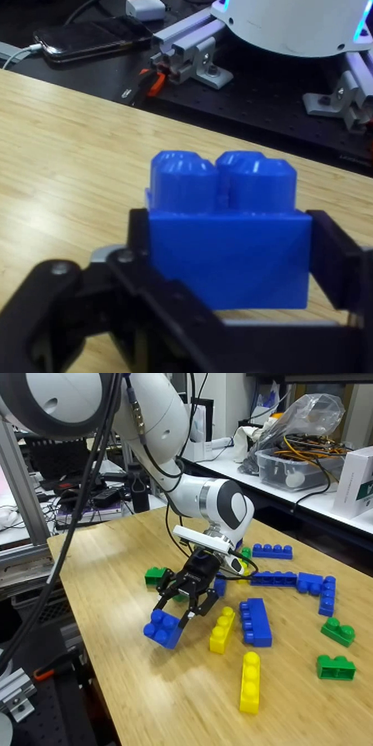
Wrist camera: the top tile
estimated width of the blue square building block at <230, 259>:
0.060 m
distance camera to the blue square building block at <230, 259>:
0.151 m
